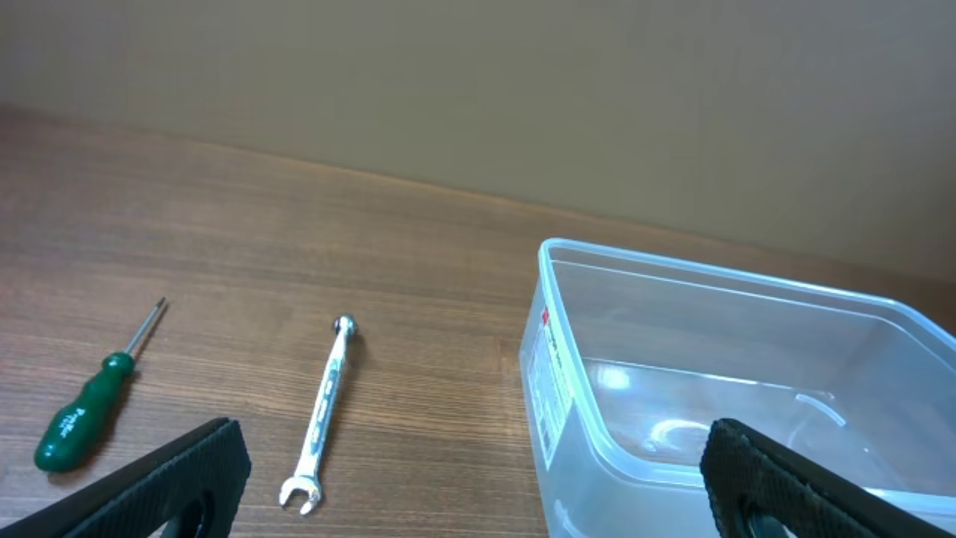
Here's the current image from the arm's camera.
- How far in the gripper's pointing direction does the container near <672, 344> lie beyond the fingertips?
- approximately 246 millimetres
- How far in the gripper's pointing direction does the white label near <548, 381> lie beyond the fingertips?
- approximately 145 millimetres
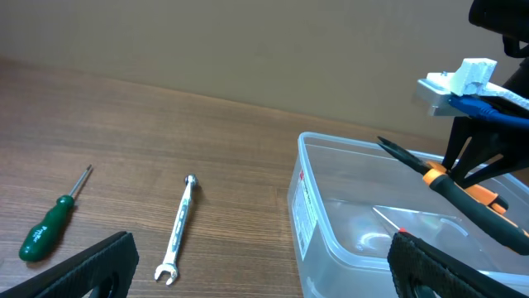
- How far in the gripper's pointing direction does the container near <357, 190> lie beyond the fingertips?
- approximately 244 millimetres
- How far in the gripper's pointing direction does the wrench near <168, 267> lie beyond the fingertips?
- approximately 102 millimetres
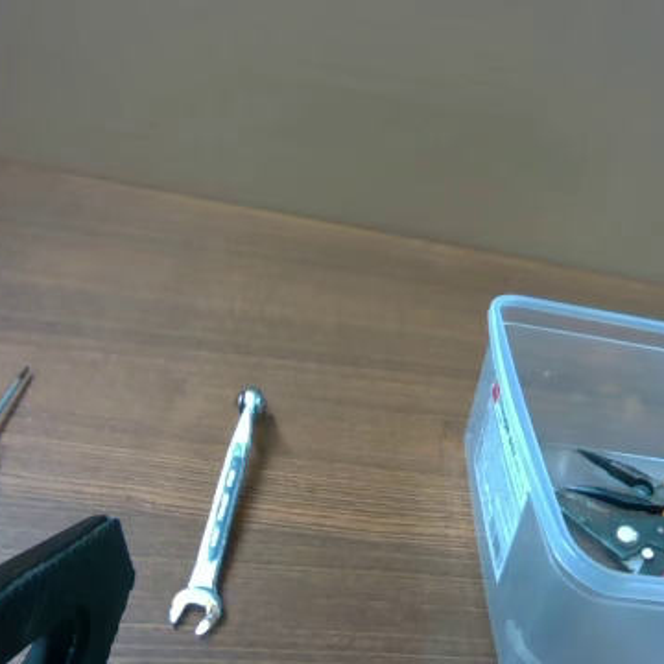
- How far in the gripper's pointing direction does the wrench near <200, 596> lie beyond the fingertips?
- approximately 103 millimetres
